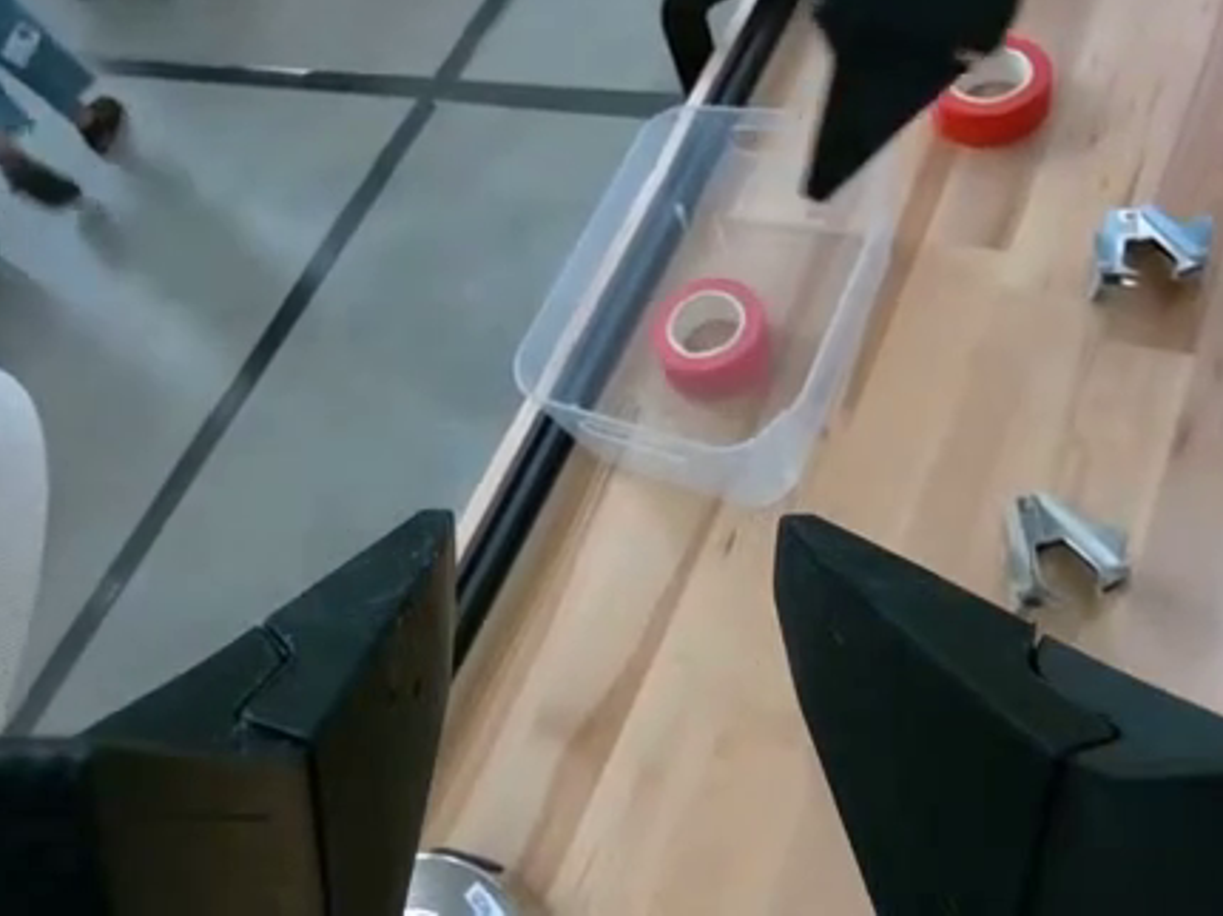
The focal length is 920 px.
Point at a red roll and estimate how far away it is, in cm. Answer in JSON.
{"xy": [709, 331], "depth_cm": 51.2}
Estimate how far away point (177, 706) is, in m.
0.063
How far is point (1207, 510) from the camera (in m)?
0.384
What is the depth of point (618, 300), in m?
0.539
